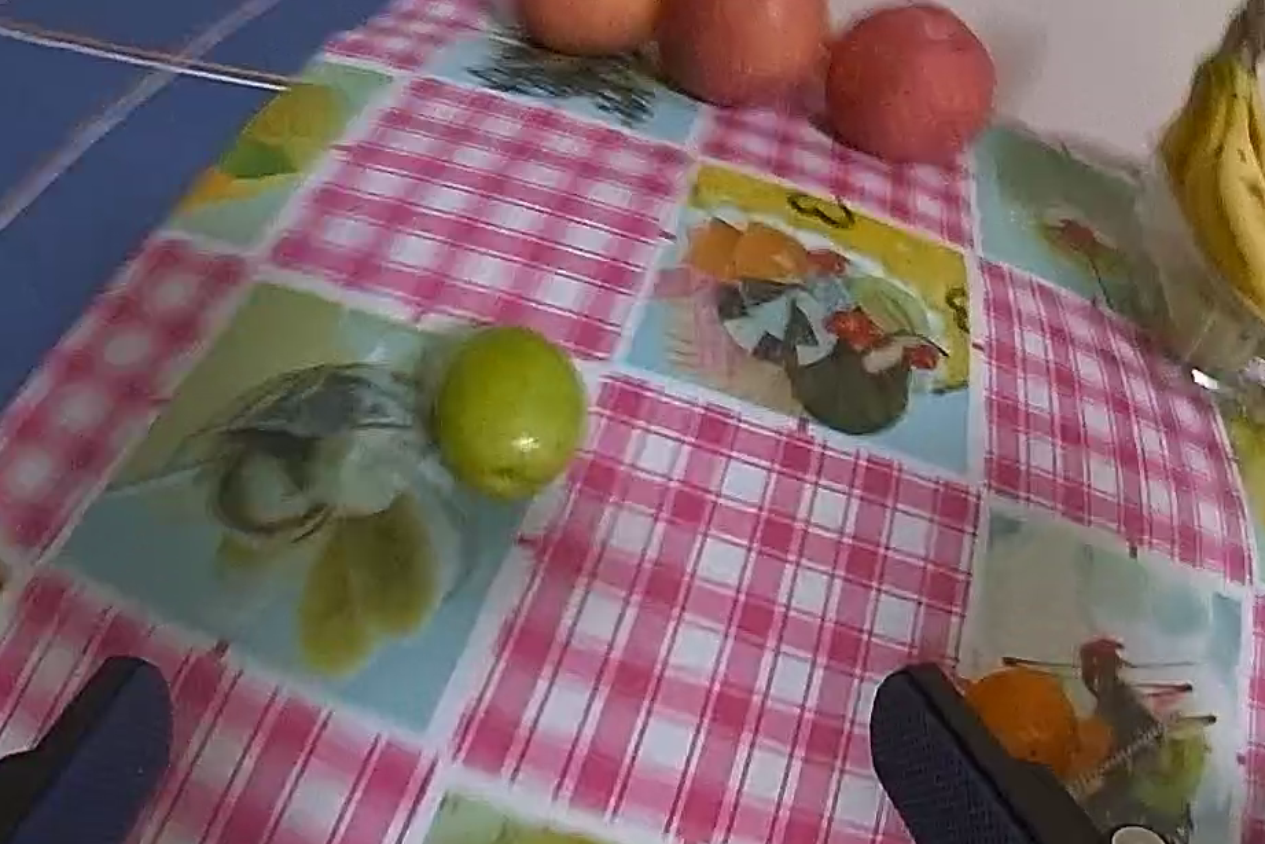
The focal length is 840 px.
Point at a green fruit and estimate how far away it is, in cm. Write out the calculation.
Pixel: (507, 413)
Edge pixels: (460, 480), (554, 344)
Size in pixels = √((554 − 460)² + (480 − 344)²) = 165 px
Actual size ≈ 4.3 cm
Depth = focal length × actual size / size in pixels = 840 × 4.3 / 165 = 21.9 cm
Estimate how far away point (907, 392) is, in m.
0.256
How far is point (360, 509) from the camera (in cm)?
22.7
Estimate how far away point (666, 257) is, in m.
0.285
